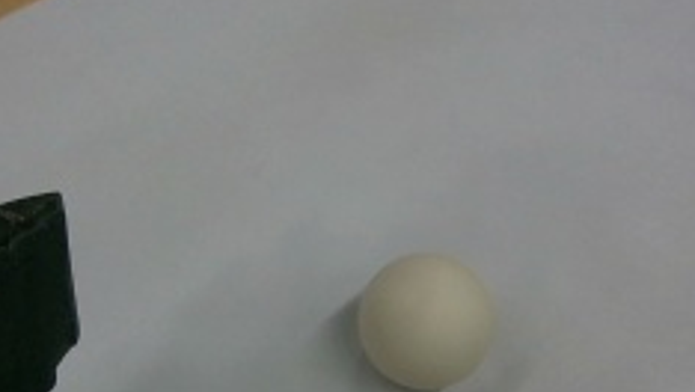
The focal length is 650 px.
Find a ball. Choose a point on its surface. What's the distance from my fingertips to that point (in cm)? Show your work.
Where the fingertips would meet: at (384, 239), depth ≈ 11.4 cm
Ball: at (429, 319), depth ≈ 17.9 cm
Forward = object depth − fingertip depth = 17.9 − 11.4 = 6.5 cm
Right of the fingertips ≈ 1.8 cm
Down from the fingertips ≈ 2.7 cm
Straight-line distance = √(forward² + right² + down²) = √(6.5² + 1.8² + 2.7²) = 7.3 cm
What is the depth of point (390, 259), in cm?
23.2
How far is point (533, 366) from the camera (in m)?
0.20
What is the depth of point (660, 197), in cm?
24.4
